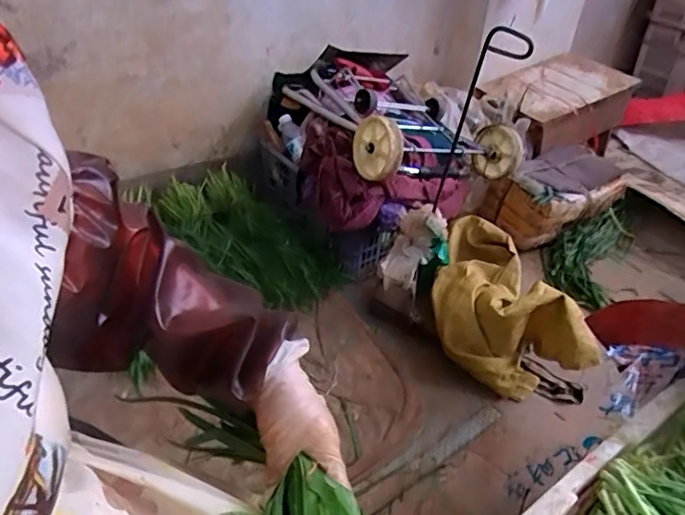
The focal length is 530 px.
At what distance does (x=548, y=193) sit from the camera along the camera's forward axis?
4.530 feet

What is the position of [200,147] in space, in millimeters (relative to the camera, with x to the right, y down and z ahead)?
(-390, -301, 1462)

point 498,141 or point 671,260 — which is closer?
point 498,141

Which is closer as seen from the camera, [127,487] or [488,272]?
[127,487]

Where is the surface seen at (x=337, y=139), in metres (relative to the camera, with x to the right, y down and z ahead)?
(-0.012, -0.267, 1.205)

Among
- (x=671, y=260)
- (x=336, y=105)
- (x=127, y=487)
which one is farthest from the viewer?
(x=671, y=260)

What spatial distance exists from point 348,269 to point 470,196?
0.406 metres

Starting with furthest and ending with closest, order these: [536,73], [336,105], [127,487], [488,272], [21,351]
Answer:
[536,73] > [336,105] > [488,272] > [127,487] > [21,351]

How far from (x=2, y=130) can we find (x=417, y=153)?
41.21 inches

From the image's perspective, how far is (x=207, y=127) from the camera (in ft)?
4.753

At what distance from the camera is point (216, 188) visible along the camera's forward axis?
4.753 feet

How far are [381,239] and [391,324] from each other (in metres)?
0.224

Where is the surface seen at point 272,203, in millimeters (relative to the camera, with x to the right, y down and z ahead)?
(-185, -144, 1415)

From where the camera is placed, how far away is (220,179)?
1463 millimetres

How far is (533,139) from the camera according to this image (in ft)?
5.249

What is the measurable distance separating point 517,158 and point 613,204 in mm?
465

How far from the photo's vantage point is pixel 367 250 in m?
1.317

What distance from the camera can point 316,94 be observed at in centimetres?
137.2

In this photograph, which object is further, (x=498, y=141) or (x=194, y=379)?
(x=498, y=141)

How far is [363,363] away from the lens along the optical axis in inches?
45.65

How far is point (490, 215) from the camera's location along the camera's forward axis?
1.523m

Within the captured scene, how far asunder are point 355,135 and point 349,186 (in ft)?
0.361

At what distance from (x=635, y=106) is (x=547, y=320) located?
1.470 metres
